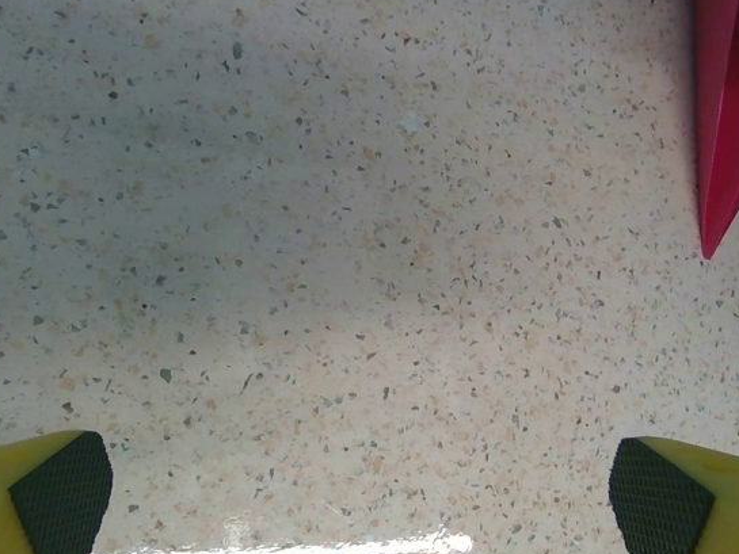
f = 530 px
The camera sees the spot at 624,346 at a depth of 22 cm.
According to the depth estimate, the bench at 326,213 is 18 cm from the camera.
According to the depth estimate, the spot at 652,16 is 23 cm from the camera.
